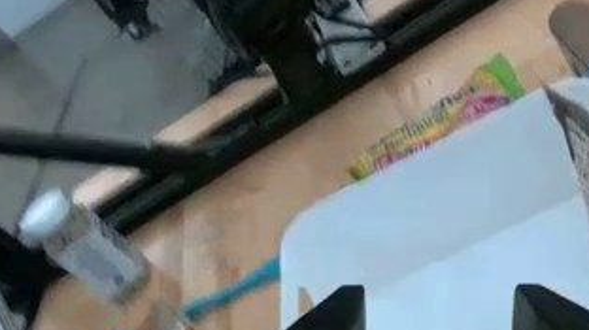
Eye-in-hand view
Given point (429, 97) and point (353, 259), return the one closer to the camera. Tell me briefly.
Weighing point (429, 97) against point (353, 259) for camera distance, the nearer is point (353, 259).
How far into the scene is point (167, 161), counting from the camera? Report lengths in m. Tell me briefly.
Point (167, 161) sits 0.62m from the camera.
I'd like the distance from the camera to point (74, 291). Report lengths in m. Tell me briefly.
The distance between the lens and point (74, 291) is 0.64m.
For this image, determine the depth of point (276, 195). Report lengths in m. Tell me briefly.
Seen from the camera, point (276, 195) lies at a depth of 0.55m.
What distance is there between point (429, 97) and point (74, 291)? Report lengths in m. Tell me briefly.
The estimated distance from point (74, 291) to point (429, 97) is 0.40m.
